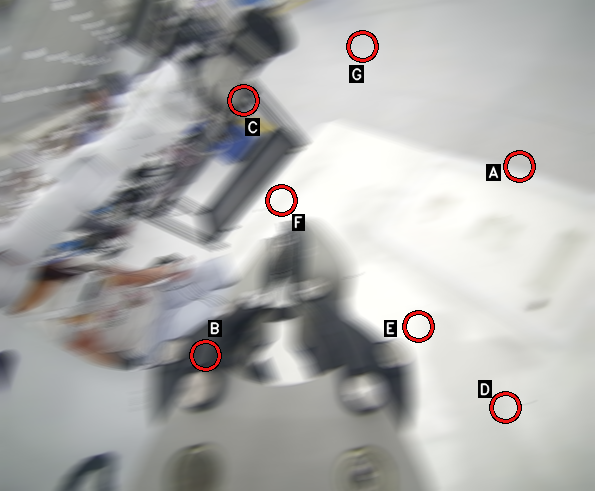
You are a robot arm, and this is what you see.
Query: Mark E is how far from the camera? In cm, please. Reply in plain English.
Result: The camera is 36.0 cm from mark E.
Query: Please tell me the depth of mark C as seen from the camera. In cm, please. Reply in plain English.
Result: Looks like 31.4 cm.
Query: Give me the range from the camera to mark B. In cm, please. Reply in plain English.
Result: Roughly 6.4 cm from the viewpoint.
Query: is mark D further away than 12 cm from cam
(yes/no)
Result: yes
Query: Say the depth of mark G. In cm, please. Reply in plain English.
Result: Looks like 181.0 cm.
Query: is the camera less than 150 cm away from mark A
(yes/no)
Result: yes
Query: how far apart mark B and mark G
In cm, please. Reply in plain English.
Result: Roughly 247.8 cm in a straight line.
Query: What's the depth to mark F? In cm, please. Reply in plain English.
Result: Approximately 72.4 cm.
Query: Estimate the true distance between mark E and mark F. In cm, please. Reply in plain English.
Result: 51.4 cm or so.
